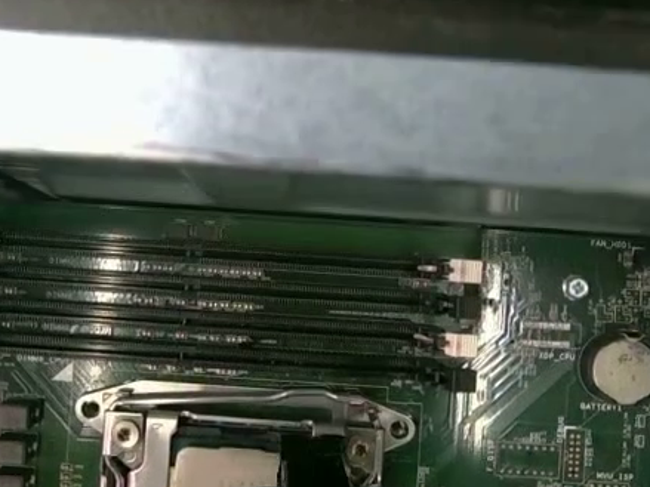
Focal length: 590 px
Query: Distance of the surface at column 224, row 308 from the lens? Report lengths in centimetres. A rough figure will do. Reply in plain English.
Result: I'd estimate 18 centimeters.
Query: What's the distance to the surface at column 603, row 335 from the camera position? Report lengths in centimetres. A rough figure will do. Reply in plain English.
Result: The camera is 19 centimeters from the surface at column 603, row 335.
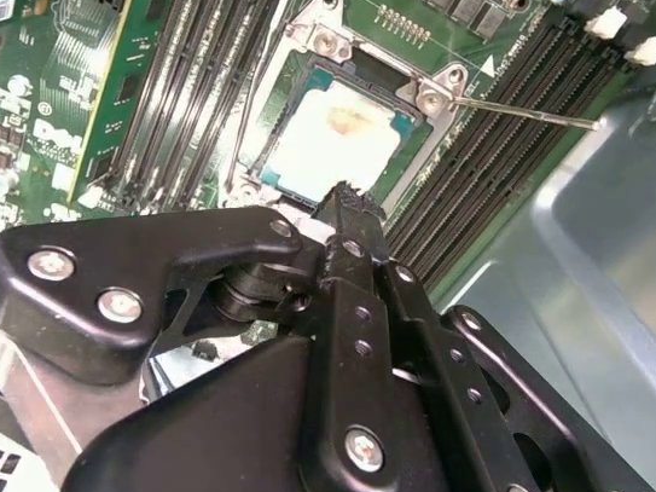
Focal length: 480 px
Query: Distance of the surface at column 511, row 6 from the lens? Report lengths in centimetres. A rough figure will do. Reply in plain English.
Result: I'd estimate 17 centimeters.
Query: What's the distance to the surface at column 141, row 296 from the camera position? Report lengths in centimetres. A rough figure will do. Reply in plain English.
Result: The camera is 7 centimeters from the surface at column 141, row 296.
